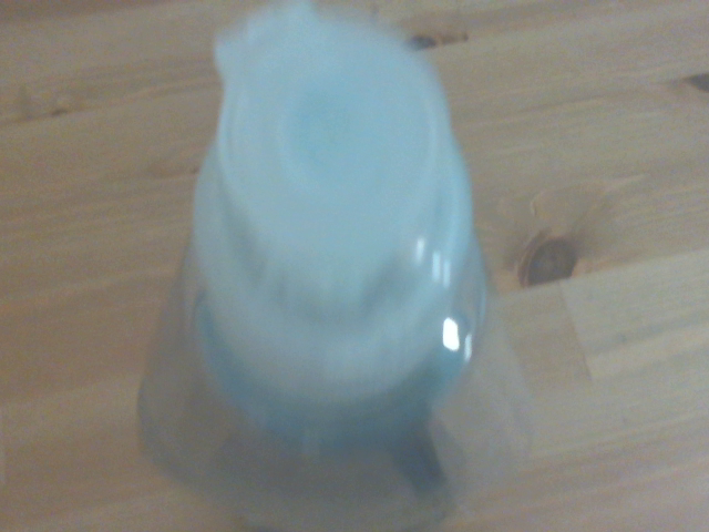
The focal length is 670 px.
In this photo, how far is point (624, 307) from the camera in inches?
12.52

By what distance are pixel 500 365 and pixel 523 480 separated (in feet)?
0.165

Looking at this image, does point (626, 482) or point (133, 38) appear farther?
point (133, 38)

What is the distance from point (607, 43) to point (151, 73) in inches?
9.64

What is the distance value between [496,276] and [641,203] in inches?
3.36

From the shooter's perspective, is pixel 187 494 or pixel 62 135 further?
pixel 62 135

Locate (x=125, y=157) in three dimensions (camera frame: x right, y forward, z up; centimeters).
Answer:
(-11.3, 33.8, 5.8)

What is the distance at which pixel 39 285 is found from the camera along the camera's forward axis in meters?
0.315

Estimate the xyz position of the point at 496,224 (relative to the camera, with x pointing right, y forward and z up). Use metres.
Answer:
(0.072, 0.333, 0.025)

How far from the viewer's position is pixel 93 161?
33.8 centimetres

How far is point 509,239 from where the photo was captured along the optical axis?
33.0cm

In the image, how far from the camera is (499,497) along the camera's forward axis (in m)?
0.286

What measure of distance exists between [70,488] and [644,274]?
10.89 inches

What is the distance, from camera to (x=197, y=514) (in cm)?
28.0

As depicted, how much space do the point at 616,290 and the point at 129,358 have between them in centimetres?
22.8

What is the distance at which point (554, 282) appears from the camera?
323 mm

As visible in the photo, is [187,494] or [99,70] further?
[99,70]

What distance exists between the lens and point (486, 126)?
348 millimetres

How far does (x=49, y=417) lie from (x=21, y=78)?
7.12 inches

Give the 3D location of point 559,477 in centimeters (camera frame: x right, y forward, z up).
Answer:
(9.0, 29.1, -8.8)

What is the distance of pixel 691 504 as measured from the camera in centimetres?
28.7
